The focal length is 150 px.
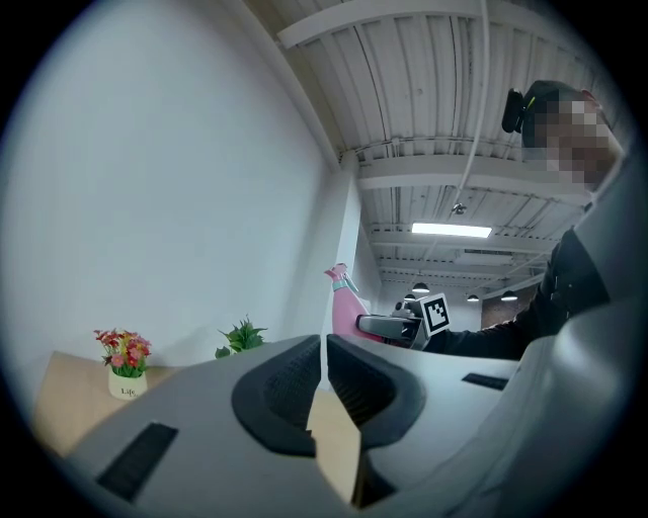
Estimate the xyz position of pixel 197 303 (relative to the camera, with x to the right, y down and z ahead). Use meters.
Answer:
(-0.729, 0.252, 0.695)

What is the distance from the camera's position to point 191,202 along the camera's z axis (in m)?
0.672

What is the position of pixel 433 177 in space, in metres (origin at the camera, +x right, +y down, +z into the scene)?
(1.686, -1.283, 1.946)

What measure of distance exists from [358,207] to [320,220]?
881 mm

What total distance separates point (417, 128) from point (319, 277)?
2.633 m

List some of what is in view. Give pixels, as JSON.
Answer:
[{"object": "bottle", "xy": [344, 304]}]

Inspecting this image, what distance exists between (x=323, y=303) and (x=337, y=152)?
2421 mm

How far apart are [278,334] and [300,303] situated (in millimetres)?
456

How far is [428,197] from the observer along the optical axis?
115.44 inches

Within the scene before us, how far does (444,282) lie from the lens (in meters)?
4.899

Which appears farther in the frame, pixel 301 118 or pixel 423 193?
pixel 423 193

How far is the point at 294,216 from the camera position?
5.123 feet

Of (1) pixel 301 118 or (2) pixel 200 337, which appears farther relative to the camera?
(1) pixel 301 118

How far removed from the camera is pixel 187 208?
2.140 feet

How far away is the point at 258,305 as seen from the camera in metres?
1.174

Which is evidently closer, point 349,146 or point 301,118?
point 301,118

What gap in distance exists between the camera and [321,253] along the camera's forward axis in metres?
1.863

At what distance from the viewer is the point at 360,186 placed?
2567 millimetres
